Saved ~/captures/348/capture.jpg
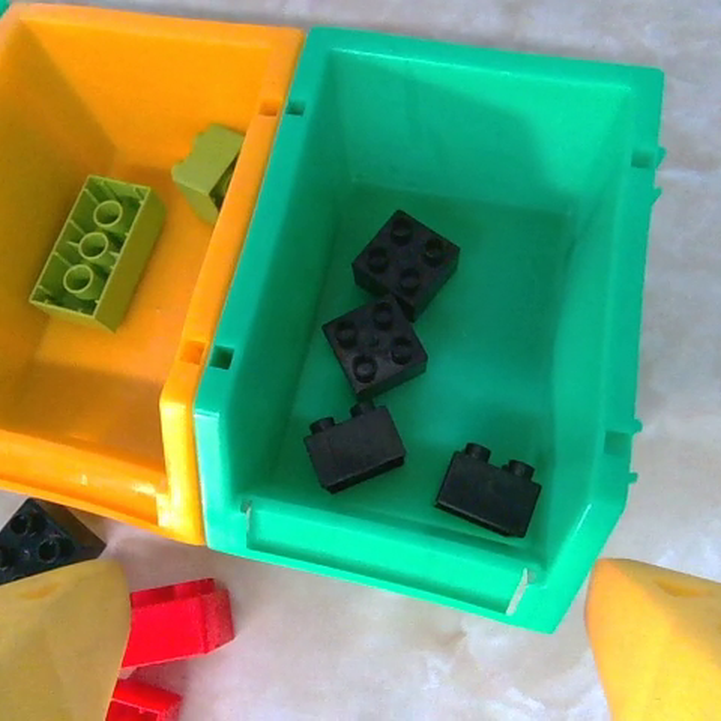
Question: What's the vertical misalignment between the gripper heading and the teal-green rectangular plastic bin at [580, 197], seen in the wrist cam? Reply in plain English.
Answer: According to the wrist camera, the teal-green rectangular plastic bin at [580, 197] sits relative to the claw's center line at 3.0 centimetres up.

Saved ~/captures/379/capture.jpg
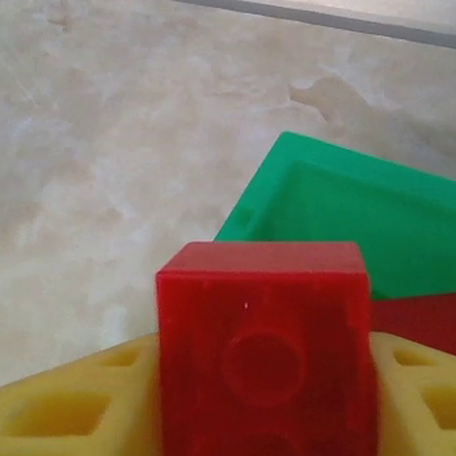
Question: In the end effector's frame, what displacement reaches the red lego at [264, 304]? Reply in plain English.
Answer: Measured from the fingertips in the gripper frame, the red lego at [264, 304] lies 0.1 centimetres left, 2.1 centimetres up and 1.0 centimetres back.

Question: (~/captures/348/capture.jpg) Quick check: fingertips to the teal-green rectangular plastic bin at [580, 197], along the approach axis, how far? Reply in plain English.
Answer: Along the gripper's pointing direction, the teal-green rectangular plastic bin at [580, 197] lies ahead of the fingertips by 17.6 centimetres.

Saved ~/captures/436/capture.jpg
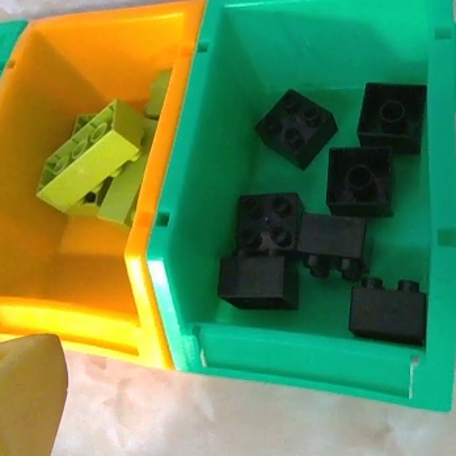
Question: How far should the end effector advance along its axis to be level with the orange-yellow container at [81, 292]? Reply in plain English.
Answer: The approach depth from the fingertips to the orange-yellow container at [81, 292] is about 17.1 centimetres.

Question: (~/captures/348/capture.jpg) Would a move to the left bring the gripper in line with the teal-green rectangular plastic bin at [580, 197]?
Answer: no

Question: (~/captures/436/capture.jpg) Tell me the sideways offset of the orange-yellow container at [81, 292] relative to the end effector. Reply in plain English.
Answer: The horizontal offset in the image from the tool tip to the orange-yellow container at [81, 292] is 10.7 centimetres left.

